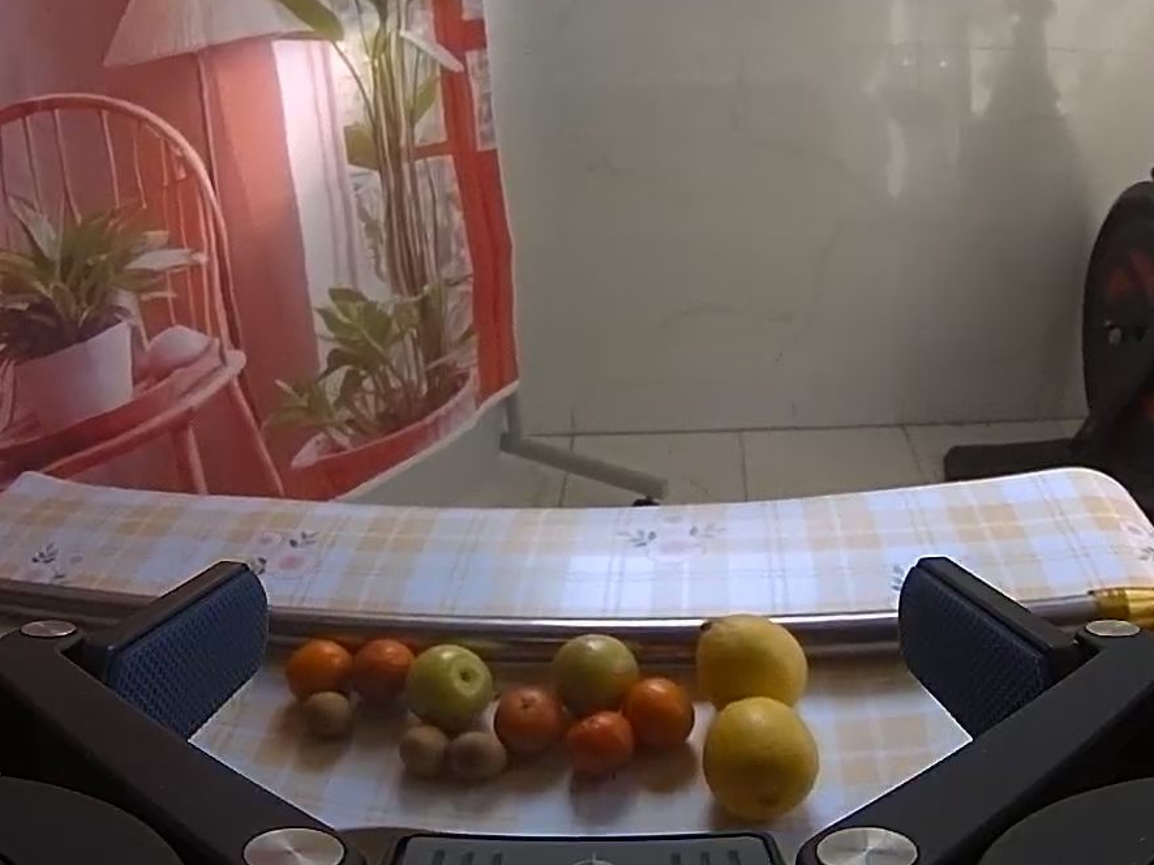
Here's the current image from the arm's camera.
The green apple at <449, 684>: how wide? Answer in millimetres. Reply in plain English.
I'd estimate 46mm.
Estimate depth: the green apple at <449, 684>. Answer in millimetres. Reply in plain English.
It's about 492mm away.
